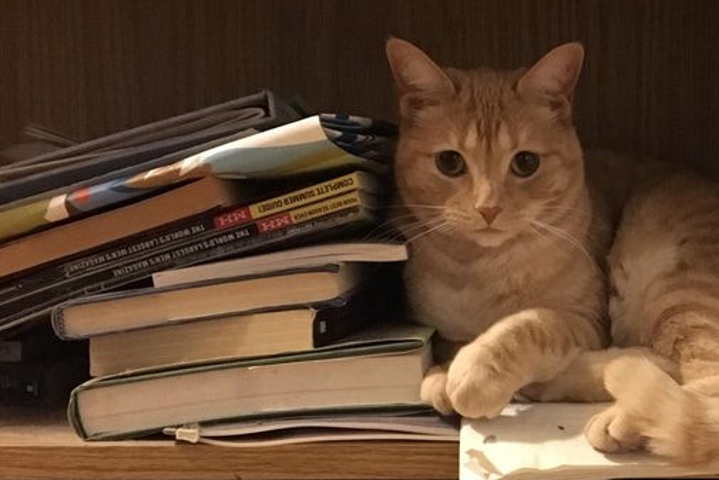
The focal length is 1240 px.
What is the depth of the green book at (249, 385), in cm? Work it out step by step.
Edge pixels: (69, 406), (427, 367)
Actual size ~ 27.4 cm
Size in the image = sqrt((427 - 69)**2 + (406 - 367)**2) = 360 px
Depth = focal length * actual size / size in the image = 1240 * 27.4 / 360 = 94.4 cm
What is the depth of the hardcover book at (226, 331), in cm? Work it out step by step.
Edge pixels: (89, 365), (402, 310)
Actual size ~ 24.5 cm
Size in the image = sqrt((402 - 89)**2 + (365 - 310)**2) = 318 px
Depth = focal length * actual size / size in the image = 1240 * 24.5 / 318 = 95.5 cm
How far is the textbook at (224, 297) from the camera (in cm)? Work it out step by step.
Edge pixels: (50, 321), (362, 275)
Actual size ~ 24.2 cm
Size in the image = sqrt((362 - 50)**2 + (321 - 275)**2) = 315 px
Depth = focal length * actual size / size in the image = 1240 * 24.2 / 315 = 95.3 cm
